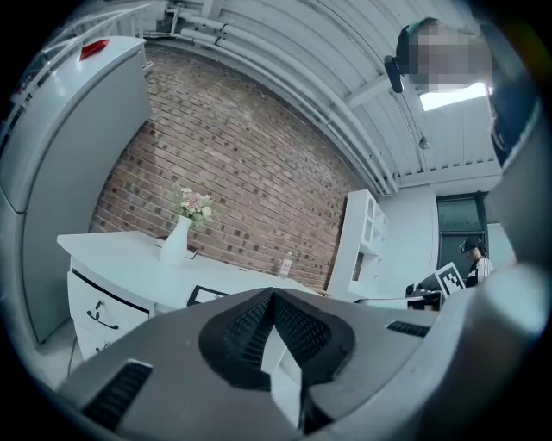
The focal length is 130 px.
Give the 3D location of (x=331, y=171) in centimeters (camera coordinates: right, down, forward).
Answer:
(69.1, -56.9, 151.1)

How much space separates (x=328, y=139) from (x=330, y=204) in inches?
35.86

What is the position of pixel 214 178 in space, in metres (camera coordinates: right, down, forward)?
(-0.438, -0.272, 0.849)

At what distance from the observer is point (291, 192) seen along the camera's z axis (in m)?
1.17

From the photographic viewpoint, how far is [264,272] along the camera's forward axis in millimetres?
1002

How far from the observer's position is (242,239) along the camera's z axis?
3.056 feet

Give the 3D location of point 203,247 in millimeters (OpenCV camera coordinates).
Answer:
(-484, 205, 793)

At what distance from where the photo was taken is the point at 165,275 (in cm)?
33.2

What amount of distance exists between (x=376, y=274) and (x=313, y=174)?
1.70 metres

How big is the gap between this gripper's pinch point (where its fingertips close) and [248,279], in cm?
66.6

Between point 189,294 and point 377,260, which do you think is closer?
point 189,294

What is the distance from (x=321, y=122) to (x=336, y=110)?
0.927 ft

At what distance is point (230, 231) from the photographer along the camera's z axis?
35.10 inches

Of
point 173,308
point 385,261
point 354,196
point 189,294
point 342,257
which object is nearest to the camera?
point 173,308

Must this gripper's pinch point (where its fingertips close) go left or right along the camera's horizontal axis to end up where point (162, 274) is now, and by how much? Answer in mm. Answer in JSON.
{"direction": "left", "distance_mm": 382}

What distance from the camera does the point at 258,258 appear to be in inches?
38.69

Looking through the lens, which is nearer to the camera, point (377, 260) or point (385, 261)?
point (377, 260)

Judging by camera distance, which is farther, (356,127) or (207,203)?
(356,127)

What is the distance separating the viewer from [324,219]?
1386mm

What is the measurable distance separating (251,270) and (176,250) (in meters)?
0.59

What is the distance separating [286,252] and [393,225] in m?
2.14

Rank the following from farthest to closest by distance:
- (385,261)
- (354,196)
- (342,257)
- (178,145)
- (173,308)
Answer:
(385,261), (354,196), (342,257), (178,145), (173,308)

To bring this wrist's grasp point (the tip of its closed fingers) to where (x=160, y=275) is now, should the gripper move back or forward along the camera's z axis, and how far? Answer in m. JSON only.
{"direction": "forward", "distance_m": 0.206}

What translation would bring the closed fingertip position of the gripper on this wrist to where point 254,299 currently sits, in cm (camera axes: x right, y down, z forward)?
(-2.5, 0.9, -2.1)

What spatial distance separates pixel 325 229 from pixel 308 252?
1.136 feet

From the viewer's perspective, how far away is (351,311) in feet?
0.20

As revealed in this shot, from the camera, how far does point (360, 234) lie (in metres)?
1.24
